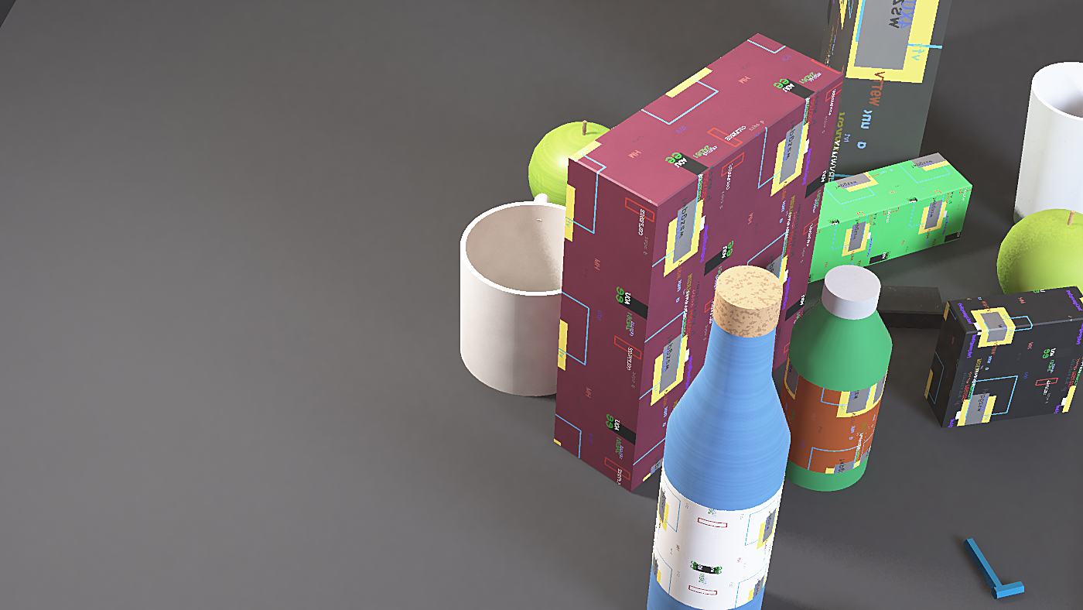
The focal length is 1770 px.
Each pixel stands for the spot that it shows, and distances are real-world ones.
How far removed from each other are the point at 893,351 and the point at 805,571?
19.5 centimetres

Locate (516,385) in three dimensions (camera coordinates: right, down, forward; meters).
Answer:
(-0.015, 0.049, 1.063)

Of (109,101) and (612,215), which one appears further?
(109,101)

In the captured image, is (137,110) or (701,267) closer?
(701,267)

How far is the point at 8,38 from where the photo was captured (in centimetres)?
134.1

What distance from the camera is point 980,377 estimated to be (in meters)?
1.034

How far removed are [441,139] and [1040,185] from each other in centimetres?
41.4

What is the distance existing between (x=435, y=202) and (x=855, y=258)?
28.5 cm

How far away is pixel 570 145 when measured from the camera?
1.153 metres

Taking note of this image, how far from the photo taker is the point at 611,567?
96.8 cm

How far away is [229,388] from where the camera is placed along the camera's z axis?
3.491ft

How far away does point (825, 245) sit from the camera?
1.137 metres

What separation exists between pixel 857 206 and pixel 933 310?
0.276 ft

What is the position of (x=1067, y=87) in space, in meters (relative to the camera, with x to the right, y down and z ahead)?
(0.350, -0.144, 1.173)

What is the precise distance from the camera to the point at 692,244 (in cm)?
92.2

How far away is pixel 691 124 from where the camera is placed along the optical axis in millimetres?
925

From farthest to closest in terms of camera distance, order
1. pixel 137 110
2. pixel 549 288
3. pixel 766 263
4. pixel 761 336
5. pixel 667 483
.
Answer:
pixel 137 110
pixel 549 288
pixel 766 263
pixel 667 483
pixel 761 336

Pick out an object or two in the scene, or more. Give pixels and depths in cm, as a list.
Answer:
- mug (507, 318): 103.0 cm
- bottle (724, 460): 83.0 cm
